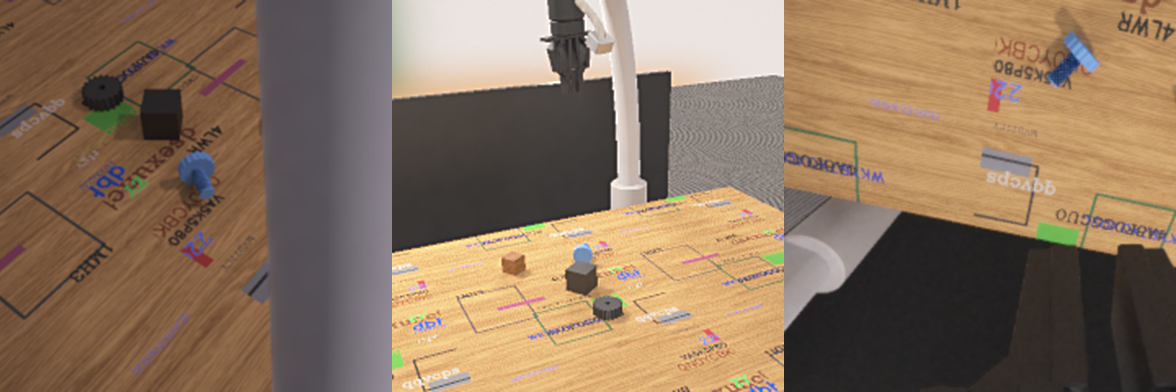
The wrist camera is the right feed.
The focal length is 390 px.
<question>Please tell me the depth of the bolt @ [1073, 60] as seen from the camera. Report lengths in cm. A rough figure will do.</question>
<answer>Roughly 36 centimetres.</answer>
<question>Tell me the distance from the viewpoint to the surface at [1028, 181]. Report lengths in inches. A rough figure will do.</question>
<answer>Roughly 17 inches.</answer>
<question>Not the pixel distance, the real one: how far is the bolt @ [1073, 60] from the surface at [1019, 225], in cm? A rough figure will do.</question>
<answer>Roughly 20 centimetres.</answer>
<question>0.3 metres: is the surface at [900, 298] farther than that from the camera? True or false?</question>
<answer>True.</answer>
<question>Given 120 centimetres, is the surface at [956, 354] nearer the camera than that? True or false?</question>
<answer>True.</answer>
